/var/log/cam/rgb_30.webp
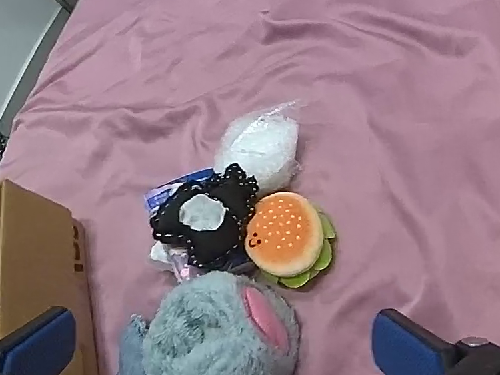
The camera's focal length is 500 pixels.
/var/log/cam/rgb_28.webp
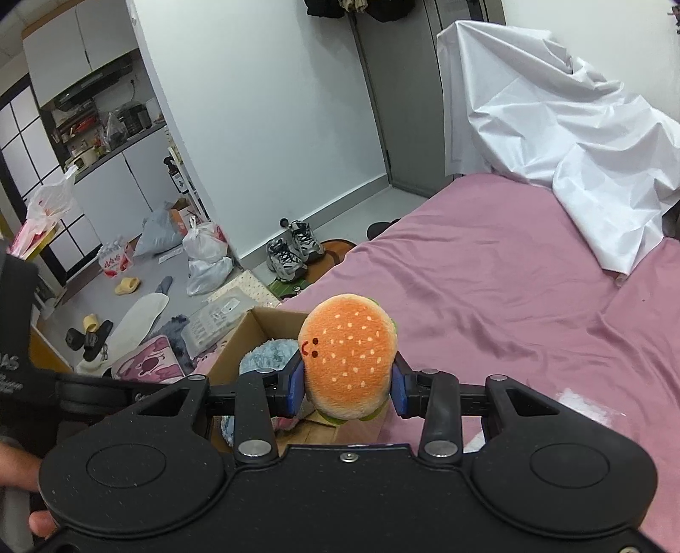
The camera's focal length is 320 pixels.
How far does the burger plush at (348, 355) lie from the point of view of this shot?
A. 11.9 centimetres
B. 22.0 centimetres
A.
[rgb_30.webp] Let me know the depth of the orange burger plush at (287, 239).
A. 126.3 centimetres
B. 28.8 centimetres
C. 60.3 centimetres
B.
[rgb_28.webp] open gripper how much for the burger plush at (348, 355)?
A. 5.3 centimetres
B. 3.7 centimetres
B.
